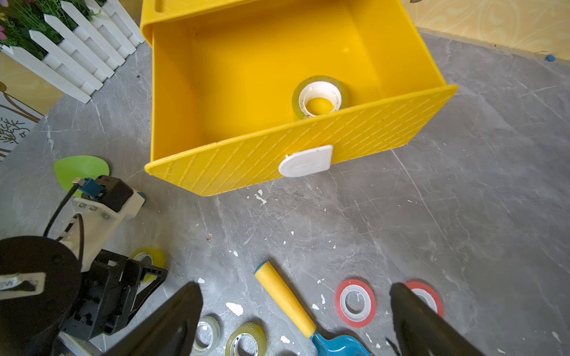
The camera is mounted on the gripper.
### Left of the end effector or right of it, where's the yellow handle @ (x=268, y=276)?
left

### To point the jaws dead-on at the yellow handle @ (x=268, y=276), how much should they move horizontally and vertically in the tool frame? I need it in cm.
left by 3.2 / down by 13.7

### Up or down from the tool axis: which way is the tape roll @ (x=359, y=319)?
down

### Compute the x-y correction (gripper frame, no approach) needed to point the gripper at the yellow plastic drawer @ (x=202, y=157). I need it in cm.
left by 5.1 / up by 4.7

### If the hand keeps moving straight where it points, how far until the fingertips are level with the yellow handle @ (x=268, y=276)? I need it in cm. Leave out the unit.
12.0

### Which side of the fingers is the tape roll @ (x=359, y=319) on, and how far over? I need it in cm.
right by 8.5

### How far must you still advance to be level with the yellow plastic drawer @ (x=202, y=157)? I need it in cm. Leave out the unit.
4.5

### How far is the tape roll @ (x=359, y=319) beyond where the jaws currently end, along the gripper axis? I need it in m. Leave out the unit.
0.092

